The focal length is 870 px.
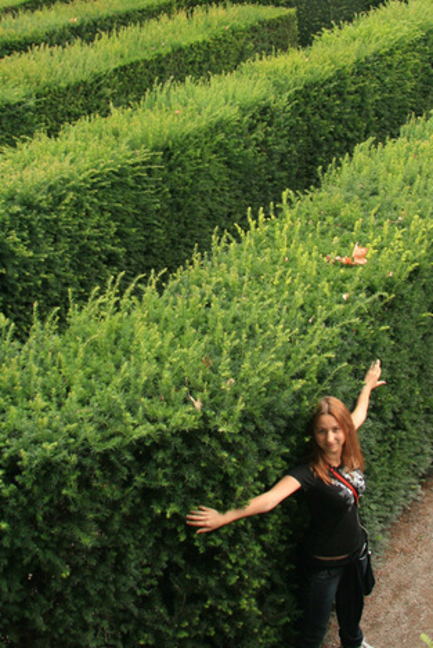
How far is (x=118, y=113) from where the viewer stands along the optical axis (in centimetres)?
866

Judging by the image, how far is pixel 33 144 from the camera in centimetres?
802

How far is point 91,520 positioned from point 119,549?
0.24m

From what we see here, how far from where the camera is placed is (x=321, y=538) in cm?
436

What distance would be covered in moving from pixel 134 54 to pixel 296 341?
891cm

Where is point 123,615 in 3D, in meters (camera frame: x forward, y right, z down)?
(3.99, -0.41, 1.29)

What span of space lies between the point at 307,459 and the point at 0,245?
11.7ft

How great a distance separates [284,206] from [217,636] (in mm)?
3148

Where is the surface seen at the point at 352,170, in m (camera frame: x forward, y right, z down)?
(6.98, 1.10, -1.24)

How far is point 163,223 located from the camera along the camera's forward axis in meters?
8.40

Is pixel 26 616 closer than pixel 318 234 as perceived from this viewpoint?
Yes

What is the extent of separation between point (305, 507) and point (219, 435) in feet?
2.83

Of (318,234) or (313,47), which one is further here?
(313,47)

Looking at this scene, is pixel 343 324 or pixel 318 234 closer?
pixel 343 324

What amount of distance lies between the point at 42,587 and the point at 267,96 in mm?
6729

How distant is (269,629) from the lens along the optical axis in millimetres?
4469

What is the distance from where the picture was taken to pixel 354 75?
11.0m

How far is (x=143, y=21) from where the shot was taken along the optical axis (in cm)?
1702

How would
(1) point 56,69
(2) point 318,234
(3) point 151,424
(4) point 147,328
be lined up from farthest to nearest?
(1) point 56,69
(2) point 318,234
(4) point 147,328
(3) point 151,424

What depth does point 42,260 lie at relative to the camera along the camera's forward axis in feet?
23.6

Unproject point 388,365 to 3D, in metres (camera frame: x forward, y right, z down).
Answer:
(5.29, 1.03, 0.25)

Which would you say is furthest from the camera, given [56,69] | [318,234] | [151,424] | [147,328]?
[56,69]

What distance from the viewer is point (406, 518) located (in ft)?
20.1
